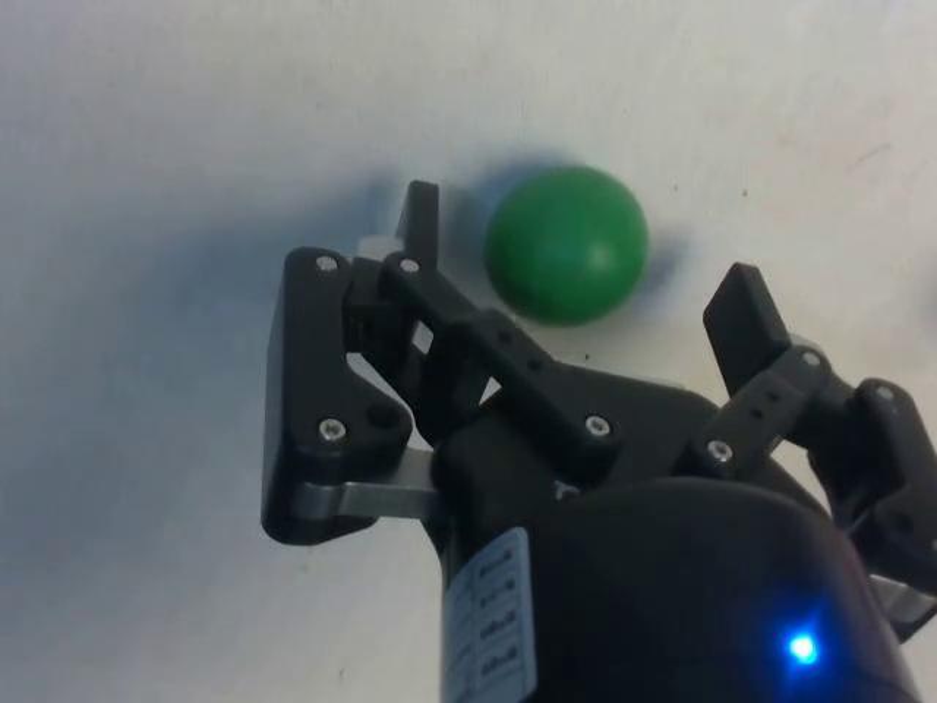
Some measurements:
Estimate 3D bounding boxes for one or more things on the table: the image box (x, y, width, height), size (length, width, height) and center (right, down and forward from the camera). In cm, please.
green ball: [485, 167, 164, 158], [4.2, 3.3, 4.2], [2.5, -3.3, 24.2] cm

